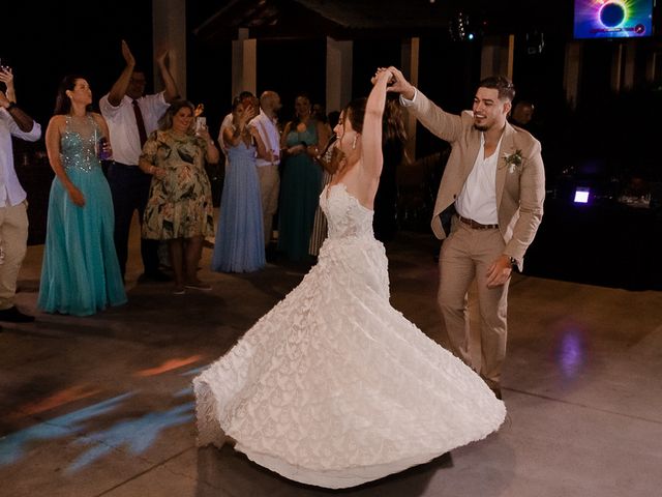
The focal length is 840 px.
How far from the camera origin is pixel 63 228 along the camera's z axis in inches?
237

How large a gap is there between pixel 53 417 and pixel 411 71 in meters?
12.4

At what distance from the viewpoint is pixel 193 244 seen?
684 cm

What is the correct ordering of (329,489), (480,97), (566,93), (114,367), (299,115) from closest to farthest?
(329,489), (480,97), (114,367), (299,115), (566,93)

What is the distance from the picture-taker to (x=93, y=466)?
3.59 metres

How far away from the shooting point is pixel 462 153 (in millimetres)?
4223

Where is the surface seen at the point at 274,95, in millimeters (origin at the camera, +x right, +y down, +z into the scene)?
(-542, -1467, 8062)

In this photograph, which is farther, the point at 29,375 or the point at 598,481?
the point at 29,375

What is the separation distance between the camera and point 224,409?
3.67 meters

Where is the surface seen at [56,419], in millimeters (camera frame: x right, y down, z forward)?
(-1346, 839, 4109)

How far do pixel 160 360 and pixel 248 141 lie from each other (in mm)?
3095

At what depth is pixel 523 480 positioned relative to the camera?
3.51 meters

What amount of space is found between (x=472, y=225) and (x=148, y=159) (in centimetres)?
328

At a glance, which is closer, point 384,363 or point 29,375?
point 384,363

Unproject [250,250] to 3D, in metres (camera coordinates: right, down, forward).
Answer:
(-0.74, 0.01, 7.71)

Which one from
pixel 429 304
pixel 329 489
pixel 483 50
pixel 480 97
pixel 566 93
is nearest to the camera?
pixel 329 489

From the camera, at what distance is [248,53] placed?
1398 centimetres

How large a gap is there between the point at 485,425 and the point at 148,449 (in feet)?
4.92

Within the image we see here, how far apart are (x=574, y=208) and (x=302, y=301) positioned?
4531mm

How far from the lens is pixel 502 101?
4117mm

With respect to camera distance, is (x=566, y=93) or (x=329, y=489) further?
(x=566, y=93)

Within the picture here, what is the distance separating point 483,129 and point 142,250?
13.2ft

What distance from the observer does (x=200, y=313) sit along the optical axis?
6203mm
